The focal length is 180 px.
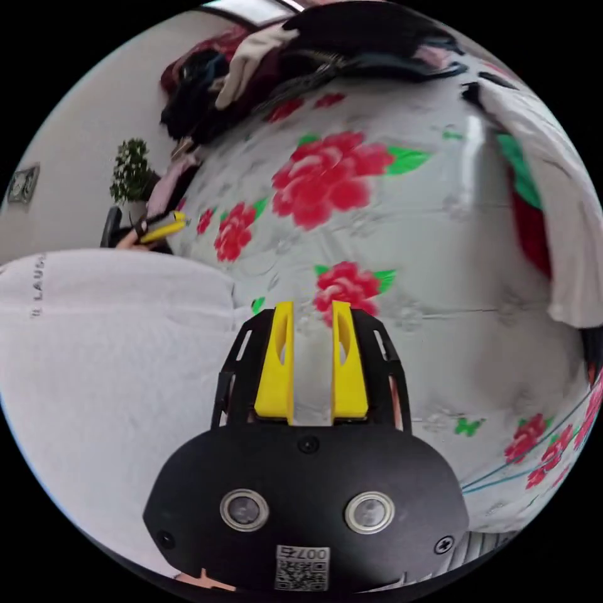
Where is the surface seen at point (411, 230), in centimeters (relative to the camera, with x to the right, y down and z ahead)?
(10.5, -7.4, 14.3)

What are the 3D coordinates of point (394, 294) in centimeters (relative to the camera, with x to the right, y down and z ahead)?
(8.5, -1.2, 15.0)

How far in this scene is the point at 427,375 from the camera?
0.13 meters

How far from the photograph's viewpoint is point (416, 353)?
0.449 ft

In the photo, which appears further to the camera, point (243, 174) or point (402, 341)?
point (243, 174)

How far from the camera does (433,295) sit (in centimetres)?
13.2

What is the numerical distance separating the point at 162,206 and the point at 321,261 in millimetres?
695

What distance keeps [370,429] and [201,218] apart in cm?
50.1

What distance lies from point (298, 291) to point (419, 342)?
13.6 cm

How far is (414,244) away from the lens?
0.14 meters

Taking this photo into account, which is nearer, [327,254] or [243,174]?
[327,254]

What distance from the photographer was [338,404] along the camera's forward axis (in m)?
0.06

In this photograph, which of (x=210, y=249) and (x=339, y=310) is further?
(x=210, y=249)

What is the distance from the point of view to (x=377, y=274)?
0.520 feet

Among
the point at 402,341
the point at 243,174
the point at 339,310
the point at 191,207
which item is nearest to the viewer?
the point at 339,310

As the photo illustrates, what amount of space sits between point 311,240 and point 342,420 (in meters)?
0.19

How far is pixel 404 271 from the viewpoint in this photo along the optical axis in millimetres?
146

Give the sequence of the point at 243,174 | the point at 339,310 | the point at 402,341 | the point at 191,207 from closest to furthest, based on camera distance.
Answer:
the point at 339,310 → the point at 402,341 → the point at 243,174 → the point at 191,207

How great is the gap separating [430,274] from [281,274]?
0.17 m

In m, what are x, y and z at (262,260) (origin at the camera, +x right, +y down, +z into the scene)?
(-0.056, -0.065, 0.237)

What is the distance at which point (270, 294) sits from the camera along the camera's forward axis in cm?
22.3

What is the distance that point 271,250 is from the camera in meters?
0.23

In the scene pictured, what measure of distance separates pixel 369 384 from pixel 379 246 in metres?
0.14
